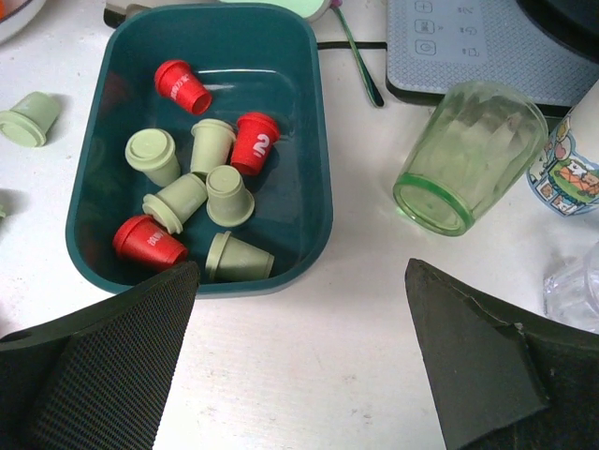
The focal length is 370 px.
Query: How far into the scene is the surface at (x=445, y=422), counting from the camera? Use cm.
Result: The distance between the lens and the surface at (x=445, y=422) is 11.1 centimetres.
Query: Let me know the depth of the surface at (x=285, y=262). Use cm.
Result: The surface at (x=285, y=262) lies at roughly 27.9 centimetres from the camera.
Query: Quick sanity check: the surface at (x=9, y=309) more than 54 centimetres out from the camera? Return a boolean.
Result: False
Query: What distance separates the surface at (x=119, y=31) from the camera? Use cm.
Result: The surface at (x=119, y=31) is at a depth of 28.6 centimetres.
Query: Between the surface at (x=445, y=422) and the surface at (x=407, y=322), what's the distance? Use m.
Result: distance from the surface at (x=445, y=422) to the surface at (x=407, y=322) is roughly 0.159 metres
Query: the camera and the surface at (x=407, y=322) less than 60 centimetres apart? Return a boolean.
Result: True
